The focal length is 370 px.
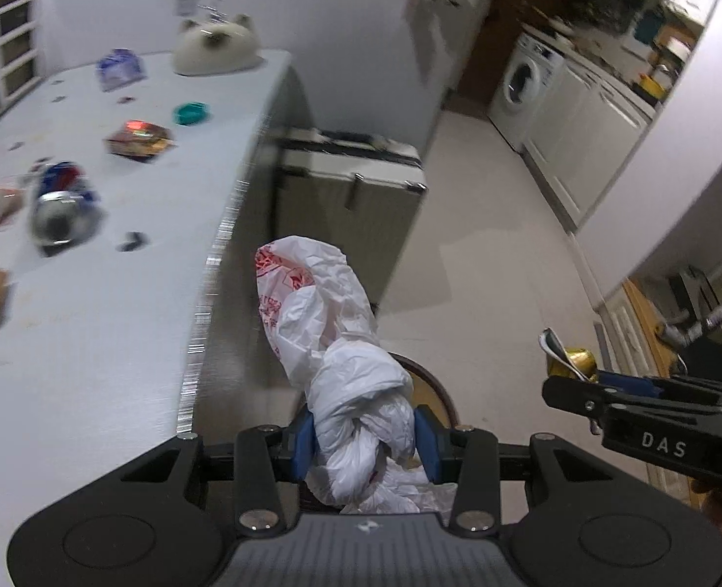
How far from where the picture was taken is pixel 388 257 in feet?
3.22

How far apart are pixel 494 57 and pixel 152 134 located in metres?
2.88

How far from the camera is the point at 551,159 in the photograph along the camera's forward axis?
75.20 inches

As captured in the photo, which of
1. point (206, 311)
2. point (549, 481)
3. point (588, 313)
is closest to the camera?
point (549, 481)

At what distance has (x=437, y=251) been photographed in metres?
1.47

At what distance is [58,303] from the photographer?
248 mm

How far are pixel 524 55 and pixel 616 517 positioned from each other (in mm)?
2855

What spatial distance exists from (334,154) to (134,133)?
508mm

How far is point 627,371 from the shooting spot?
1237 millimetres

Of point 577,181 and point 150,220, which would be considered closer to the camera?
point 150,220

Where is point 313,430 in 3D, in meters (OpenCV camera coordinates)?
(-0.017, 0.048, 0.121)

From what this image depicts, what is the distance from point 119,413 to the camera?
0.688ft

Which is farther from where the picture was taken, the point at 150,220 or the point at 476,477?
the point at 150,220

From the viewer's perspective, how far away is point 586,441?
1059mm

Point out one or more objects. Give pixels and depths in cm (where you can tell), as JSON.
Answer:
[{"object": "red snack packet", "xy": [139, 138], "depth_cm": 37.0}, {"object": "crushed blue can", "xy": [60, 208]}, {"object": "knotted white plastic bag", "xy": [338, 342], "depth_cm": 14.0}, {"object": "teal lid", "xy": [190, 113], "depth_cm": 44.5}, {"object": "pale table", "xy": [97, 313], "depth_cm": 25.2}, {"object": "round brown bin", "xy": [439, 391], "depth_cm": 53.2}]

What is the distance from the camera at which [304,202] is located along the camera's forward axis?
0.82 m

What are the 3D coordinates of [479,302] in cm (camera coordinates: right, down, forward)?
(44.7, 2.9, 134.4)

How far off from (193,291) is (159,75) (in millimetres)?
588
